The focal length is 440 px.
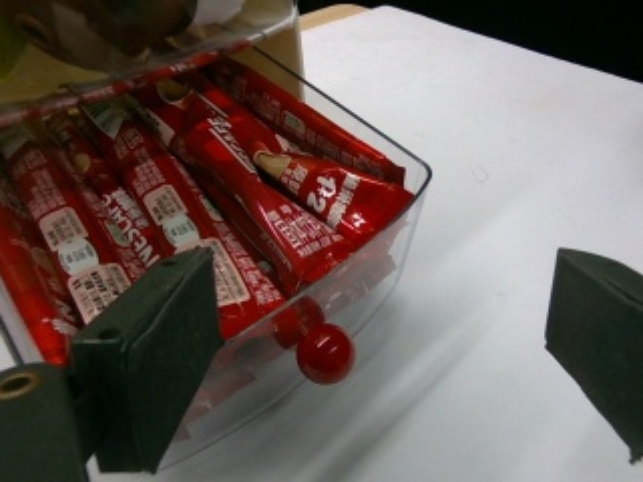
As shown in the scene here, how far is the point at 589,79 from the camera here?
341 millimetres

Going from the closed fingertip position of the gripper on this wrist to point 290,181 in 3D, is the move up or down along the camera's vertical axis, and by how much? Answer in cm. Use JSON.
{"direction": "up", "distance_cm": 2.7}

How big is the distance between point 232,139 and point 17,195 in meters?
0.071

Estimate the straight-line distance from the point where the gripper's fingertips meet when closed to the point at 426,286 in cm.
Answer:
9.3

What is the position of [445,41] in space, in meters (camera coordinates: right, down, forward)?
(0.120, -0.194, 0.415)

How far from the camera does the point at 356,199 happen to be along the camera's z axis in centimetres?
14.2

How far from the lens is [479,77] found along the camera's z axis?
1.159 feet

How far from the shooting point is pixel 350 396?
16.4cm

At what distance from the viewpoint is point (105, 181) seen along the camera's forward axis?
6.24 inches

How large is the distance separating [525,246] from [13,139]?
0.725 feet

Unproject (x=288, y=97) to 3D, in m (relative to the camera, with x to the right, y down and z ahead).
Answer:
(-0.013, -0.055, 0.169)

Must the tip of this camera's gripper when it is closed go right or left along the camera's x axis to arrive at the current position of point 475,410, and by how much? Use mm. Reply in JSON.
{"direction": "right", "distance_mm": 39}

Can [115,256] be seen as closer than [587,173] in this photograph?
Yes

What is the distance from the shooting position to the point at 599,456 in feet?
0.460

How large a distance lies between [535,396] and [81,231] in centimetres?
16.5

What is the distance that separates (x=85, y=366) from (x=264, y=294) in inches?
2.28

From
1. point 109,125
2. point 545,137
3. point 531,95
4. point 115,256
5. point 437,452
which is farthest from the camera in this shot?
point 531,95

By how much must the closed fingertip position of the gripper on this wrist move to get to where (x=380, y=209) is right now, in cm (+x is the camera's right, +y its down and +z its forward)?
(0.2, -1.8, 2.7)

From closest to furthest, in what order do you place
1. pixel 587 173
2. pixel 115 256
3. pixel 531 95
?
pixel 115 256 < pixel 587 173 < pixel 531 95

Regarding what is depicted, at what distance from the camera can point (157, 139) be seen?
0.167m

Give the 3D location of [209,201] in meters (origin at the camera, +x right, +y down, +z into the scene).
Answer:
(-0.038, -0.013, 0.152)

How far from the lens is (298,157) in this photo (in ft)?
0.513

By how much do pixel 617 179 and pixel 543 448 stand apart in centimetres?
17.9

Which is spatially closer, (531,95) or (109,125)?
(109,125)

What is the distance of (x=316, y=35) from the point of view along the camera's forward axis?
443mm

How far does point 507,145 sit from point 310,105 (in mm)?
165

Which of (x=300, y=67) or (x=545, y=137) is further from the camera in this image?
(x=545, y=137)
